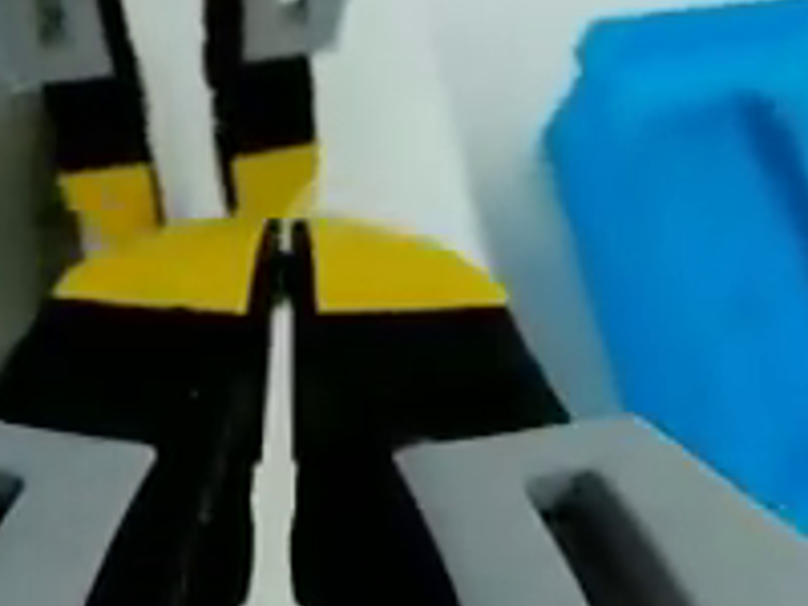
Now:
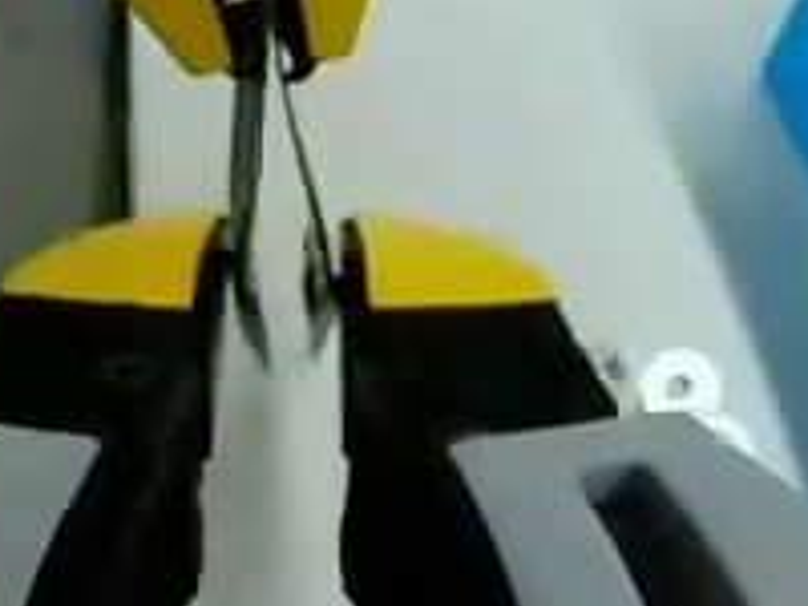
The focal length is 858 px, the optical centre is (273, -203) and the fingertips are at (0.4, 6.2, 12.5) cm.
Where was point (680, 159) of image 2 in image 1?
[474, 197]
